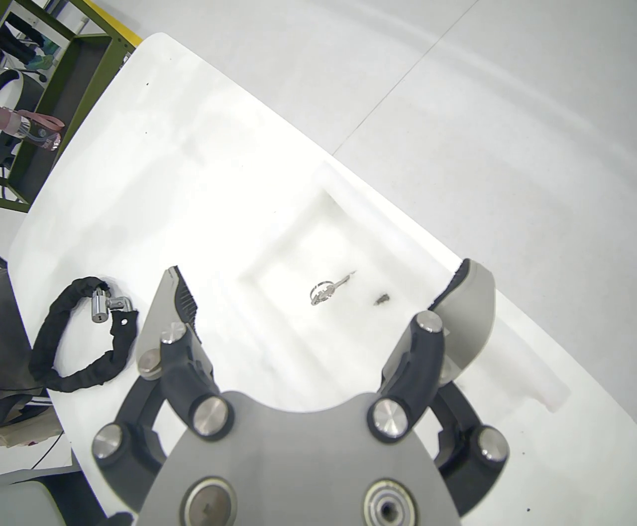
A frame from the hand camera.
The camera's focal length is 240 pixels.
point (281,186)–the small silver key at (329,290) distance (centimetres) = 13.3
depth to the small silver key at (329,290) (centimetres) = 23.2
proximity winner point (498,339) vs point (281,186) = point (498,339)
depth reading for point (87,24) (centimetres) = 173.1
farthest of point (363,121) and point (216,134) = point (363,121)
